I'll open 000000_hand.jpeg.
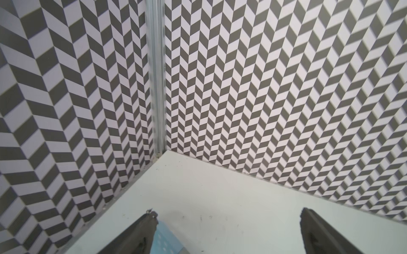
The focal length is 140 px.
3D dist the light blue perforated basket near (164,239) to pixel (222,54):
38.0 cm
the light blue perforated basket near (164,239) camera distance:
22.0 cm
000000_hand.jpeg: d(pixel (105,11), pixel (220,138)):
38.7 cm
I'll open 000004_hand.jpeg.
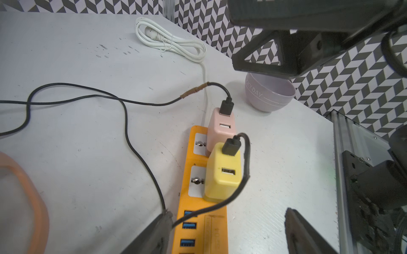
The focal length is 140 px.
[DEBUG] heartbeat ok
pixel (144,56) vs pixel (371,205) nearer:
pixel (371,205)
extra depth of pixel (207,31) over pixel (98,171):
41.8 cm
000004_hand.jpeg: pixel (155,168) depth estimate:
18.4 cm
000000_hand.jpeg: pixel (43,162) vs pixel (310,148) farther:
pixel (310,148)
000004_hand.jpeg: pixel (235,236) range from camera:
16.4 cm
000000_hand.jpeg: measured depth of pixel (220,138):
46.7 cm
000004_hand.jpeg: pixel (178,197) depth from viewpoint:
17.1 cm
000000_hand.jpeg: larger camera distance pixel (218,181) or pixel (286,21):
pixel (218,181)
